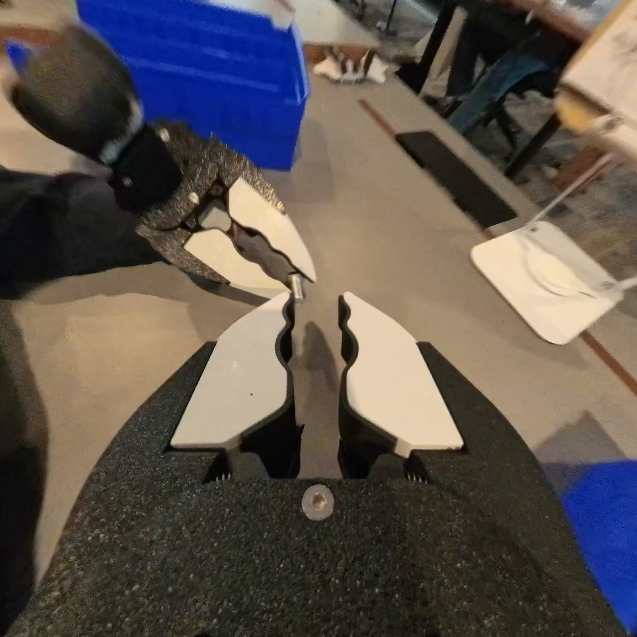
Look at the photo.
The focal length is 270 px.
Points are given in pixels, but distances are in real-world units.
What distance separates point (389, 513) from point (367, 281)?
293 millimetres

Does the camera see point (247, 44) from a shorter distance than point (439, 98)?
yes

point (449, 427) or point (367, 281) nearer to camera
point (449, 427)

